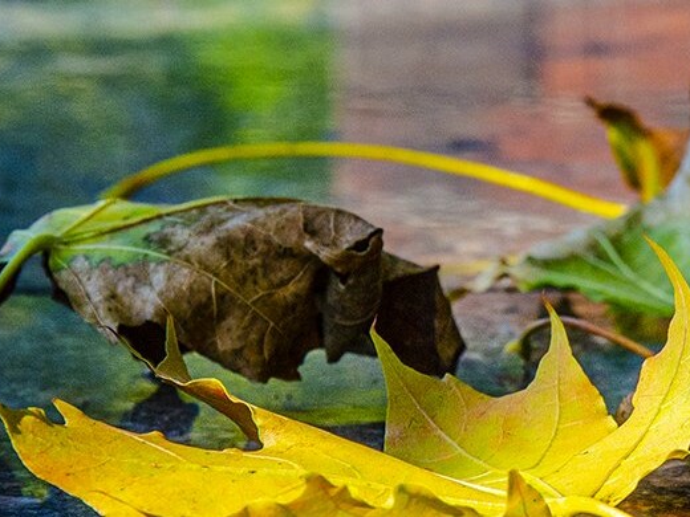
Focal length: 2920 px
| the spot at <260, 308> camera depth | 19 inches. |
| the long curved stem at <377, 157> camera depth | 25 inches. |
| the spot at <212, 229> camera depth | 19 inches. |
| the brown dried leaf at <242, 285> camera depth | 19 inches. |
